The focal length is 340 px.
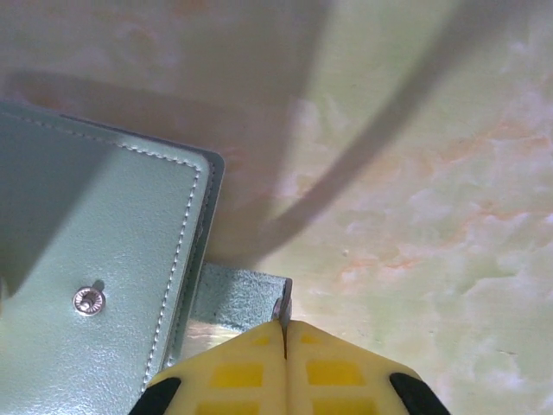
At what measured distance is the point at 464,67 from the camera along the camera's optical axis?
133mm

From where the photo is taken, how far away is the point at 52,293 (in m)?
0.102

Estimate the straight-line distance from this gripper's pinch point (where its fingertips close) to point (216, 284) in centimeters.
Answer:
4.4

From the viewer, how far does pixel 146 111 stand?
11.9 cm

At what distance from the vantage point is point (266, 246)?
0.432 feet

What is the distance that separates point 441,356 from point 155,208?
138 millimetres

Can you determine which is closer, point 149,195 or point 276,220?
point 149,195

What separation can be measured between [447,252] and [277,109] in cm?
9.3

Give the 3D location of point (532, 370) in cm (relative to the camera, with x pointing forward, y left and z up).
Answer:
(15.9, -12.1, -7.8)

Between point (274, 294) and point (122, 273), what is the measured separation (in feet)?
0.178

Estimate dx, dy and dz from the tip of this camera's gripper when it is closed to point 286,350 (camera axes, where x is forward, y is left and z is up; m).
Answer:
(-0.019, 0.000, 0.005)

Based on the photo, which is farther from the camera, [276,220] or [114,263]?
[276,220]

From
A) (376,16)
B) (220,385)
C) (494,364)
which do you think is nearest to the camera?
(220,385)

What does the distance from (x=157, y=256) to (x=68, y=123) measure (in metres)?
0.048

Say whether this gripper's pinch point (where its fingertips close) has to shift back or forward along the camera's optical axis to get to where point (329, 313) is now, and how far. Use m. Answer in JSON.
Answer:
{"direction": "forward", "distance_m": 0.047}

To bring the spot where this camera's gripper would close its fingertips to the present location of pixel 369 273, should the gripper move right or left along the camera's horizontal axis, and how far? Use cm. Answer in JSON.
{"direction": "right", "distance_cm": 3.6}

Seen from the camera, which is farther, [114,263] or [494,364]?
[494,364]

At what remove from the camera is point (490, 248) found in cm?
14.6

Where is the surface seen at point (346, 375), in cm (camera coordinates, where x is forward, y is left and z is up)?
(6.9, -1.4, -3.5)

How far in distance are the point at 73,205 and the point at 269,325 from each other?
0.227 ft

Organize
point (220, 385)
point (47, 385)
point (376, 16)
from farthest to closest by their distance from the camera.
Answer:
point (376, 16), point (47, 385), point (220, 385)

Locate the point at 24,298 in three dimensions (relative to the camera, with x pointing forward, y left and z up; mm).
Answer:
(101, 77, -28)

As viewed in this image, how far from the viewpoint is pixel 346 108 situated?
0.128 meters

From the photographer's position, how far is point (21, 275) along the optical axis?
0.330 ft

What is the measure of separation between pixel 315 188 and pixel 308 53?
0.164 feet

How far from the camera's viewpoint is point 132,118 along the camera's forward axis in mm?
118

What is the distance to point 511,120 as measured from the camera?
0.139 meters
